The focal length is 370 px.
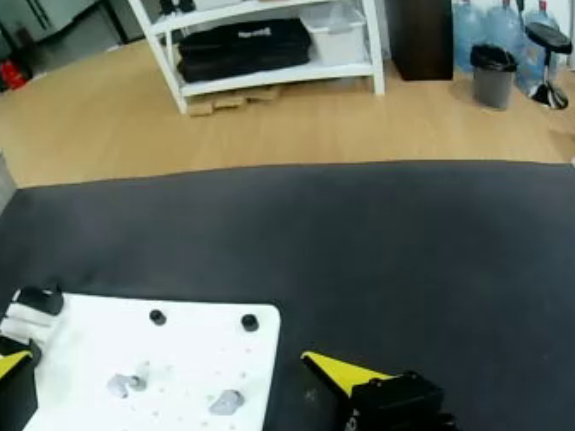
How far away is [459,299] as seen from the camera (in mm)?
271

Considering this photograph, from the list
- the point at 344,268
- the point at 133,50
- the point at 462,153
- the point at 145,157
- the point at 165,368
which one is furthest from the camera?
the point at 133,50

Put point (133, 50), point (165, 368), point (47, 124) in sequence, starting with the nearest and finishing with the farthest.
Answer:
point (165, 368), point (47, 124), point (133, 50)

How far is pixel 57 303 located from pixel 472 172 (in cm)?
45.1

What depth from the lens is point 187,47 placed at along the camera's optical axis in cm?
187.0

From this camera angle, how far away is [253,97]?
1.98 m

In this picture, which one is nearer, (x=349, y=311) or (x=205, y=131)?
(x=349, y=311)

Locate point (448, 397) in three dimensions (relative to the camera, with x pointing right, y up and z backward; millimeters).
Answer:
(126, -123, -221)

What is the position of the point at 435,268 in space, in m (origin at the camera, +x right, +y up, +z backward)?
(0.130, -0.042, -0.294)

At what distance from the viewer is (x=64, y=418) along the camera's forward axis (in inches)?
8.92

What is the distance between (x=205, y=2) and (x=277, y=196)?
5.286 feet

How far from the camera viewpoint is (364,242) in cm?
32.3

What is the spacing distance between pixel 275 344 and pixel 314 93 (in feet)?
6.16

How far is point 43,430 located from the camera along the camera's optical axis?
0.715 feet

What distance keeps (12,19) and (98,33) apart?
1.12m

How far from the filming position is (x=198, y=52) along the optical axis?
73.80 inches

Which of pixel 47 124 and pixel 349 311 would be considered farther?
pixel 47 124

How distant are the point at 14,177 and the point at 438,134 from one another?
8.631 feet

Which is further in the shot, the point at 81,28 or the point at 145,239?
the point at 81,28

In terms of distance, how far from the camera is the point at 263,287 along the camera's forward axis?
306 mm

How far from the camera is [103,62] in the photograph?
10.342 ft

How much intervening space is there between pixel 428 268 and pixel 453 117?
1.64 meters

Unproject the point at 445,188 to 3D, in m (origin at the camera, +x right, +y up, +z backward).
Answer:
(0.166, 0.029, -0.352)
